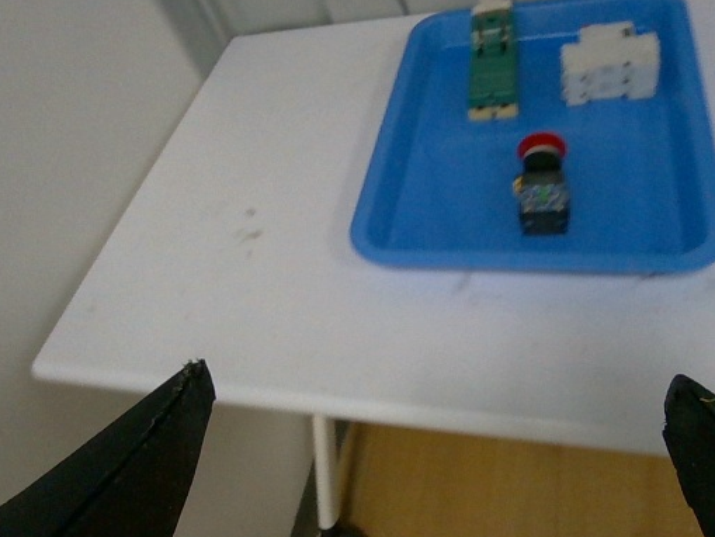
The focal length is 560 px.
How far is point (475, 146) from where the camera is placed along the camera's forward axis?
0.499m

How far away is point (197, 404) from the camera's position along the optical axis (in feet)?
0.314

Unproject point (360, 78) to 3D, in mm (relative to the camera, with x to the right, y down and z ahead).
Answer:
(3, -210, 612)

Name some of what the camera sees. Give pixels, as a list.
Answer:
- wall [27, 115]

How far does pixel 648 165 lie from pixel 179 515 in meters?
0.443

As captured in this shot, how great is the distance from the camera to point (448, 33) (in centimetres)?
58.6

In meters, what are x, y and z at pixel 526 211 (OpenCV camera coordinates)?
(0.124, -0.042, 0.406)

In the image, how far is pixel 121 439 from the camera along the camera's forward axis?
79mm

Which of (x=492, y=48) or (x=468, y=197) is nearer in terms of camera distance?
(x=468, y=197)

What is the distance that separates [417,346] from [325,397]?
0.074m

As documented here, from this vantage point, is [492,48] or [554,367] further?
[492,48]

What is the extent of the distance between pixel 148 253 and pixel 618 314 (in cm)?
42.0

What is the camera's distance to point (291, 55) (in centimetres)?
68.4

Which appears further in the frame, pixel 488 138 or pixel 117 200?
pixel 117 200

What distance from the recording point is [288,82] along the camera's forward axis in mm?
649

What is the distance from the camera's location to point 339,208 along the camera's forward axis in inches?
19.94

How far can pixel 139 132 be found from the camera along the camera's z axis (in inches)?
24.32

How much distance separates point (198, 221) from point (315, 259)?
146mm
